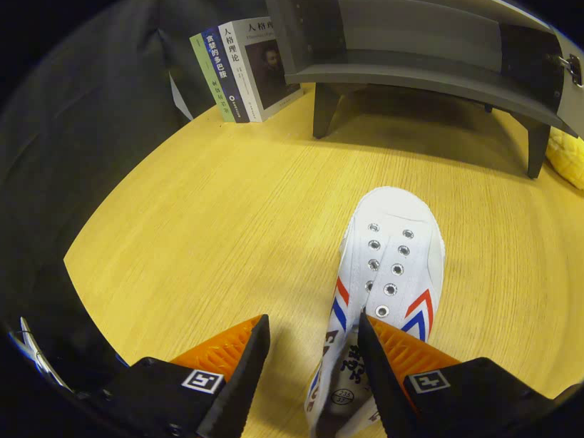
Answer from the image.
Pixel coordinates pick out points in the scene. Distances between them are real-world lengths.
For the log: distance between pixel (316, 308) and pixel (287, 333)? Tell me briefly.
Just about 34 mm.
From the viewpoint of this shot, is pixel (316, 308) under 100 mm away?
no
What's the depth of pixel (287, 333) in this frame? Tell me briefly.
Pixel (287, 333) sits about 169 mm away.
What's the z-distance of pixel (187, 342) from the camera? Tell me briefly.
Approximately 181 mm.
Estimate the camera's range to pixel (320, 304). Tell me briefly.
It's 177 mm away.
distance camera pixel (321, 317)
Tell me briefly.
About 170 mm.
